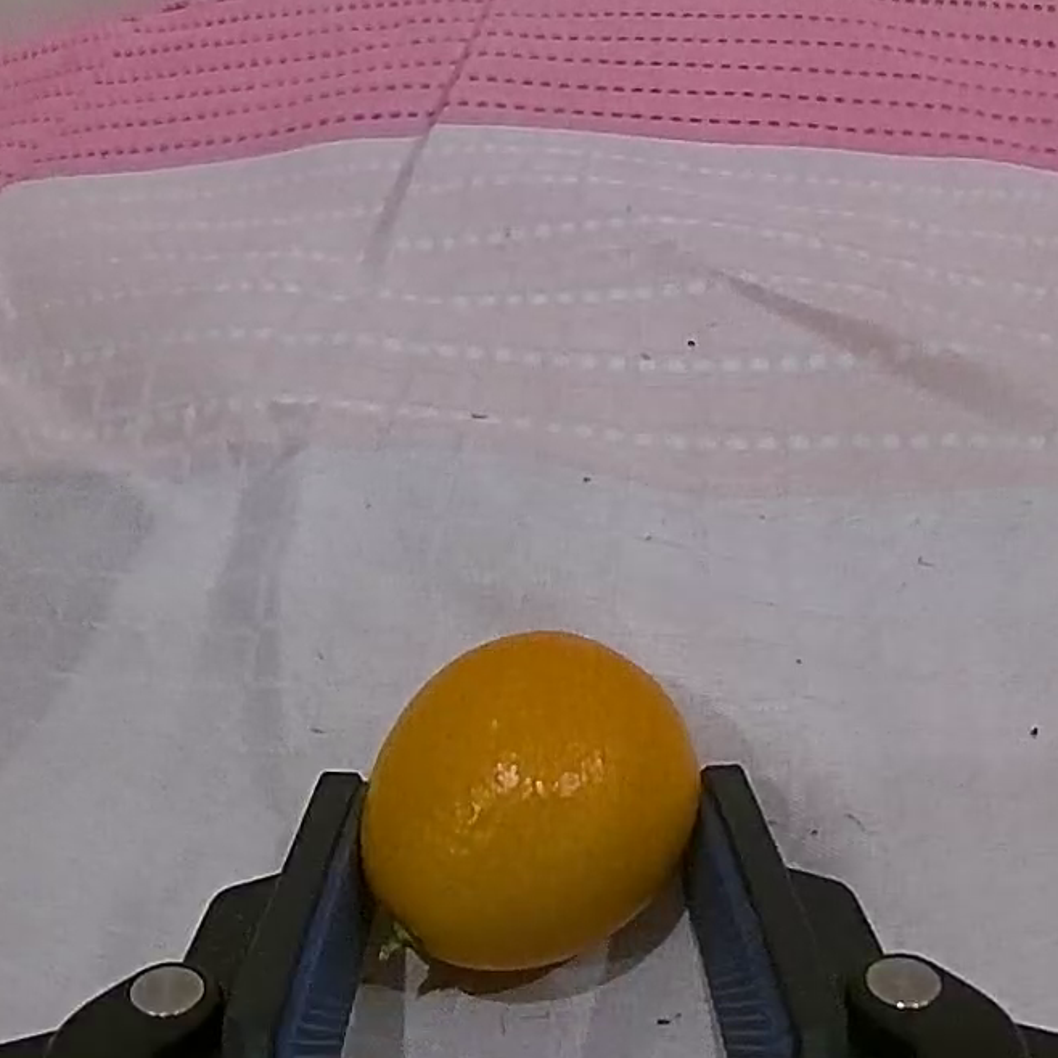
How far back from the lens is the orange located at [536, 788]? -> ~3.7 inches
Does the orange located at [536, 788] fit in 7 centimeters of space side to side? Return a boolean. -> True
